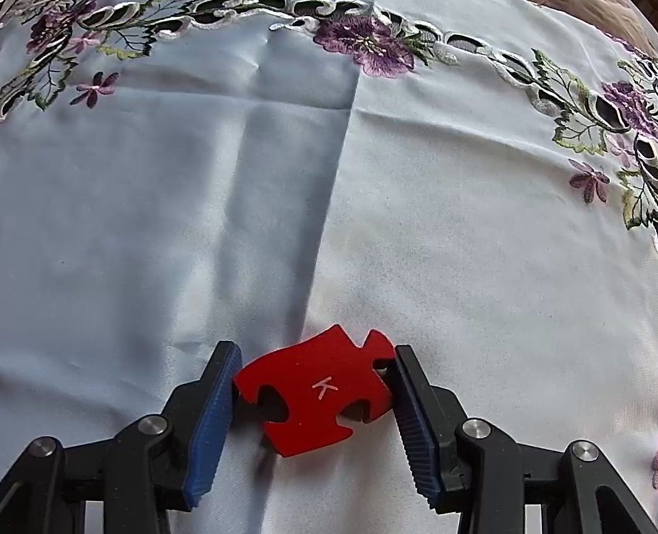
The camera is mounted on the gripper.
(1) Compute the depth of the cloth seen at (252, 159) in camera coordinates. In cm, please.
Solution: About 15 cm from the camera.
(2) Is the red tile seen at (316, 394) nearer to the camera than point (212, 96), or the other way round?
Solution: Pretty sure it's the red tile seen at (316, 394).
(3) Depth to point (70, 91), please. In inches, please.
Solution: Approximately 6 in.
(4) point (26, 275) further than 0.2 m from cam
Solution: no
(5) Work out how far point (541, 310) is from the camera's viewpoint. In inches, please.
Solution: Approximately 6 in.
